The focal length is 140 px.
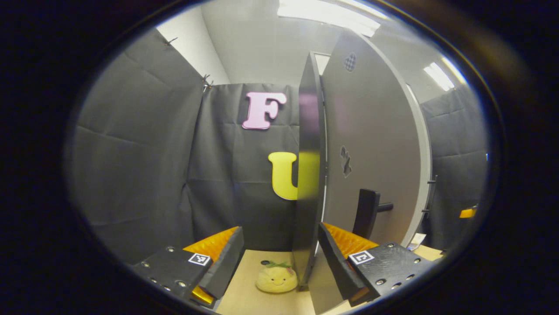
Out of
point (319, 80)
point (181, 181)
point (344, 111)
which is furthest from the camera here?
point (181, 181)

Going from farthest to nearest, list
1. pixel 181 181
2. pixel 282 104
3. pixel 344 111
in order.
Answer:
pixel 282 104, pixel 181 181, pixel 344 111

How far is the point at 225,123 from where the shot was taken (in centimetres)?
85.2

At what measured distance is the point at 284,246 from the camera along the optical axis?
777 millimetres

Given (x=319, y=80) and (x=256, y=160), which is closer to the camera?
(x=319, y=80)

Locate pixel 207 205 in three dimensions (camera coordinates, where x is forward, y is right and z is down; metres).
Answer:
(0.731, -0.439, 0.324)

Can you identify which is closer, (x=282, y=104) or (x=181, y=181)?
(x=181, y=181)

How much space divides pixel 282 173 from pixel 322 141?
1.638 feet

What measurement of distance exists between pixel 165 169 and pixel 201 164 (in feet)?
0.828

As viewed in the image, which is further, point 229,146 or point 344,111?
point 229,146

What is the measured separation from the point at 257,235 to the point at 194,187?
534 mm

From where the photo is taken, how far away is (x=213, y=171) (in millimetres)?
776

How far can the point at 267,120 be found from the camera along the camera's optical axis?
876mm

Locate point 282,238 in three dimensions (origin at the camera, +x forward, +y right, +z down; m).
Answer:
(0.776, 0.023, 0.588)

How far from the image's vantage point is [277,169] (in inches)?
31.88

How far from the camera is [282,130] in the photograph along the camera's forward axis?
865 mm

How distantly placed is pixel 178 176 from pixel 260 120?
65.9 cm

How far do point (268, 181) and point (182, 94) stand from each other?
2.813 ft

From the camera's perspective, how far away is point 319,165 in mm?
335

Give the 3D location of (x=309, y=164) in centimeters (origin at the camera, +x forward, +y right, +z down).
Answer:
(44.0, 9.7, 2.2)

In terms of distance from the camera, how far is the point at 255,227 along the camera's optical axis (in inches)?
30.60

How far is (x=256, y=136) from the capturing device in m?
0.855

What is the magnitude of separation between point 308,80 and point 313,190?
1.432ft
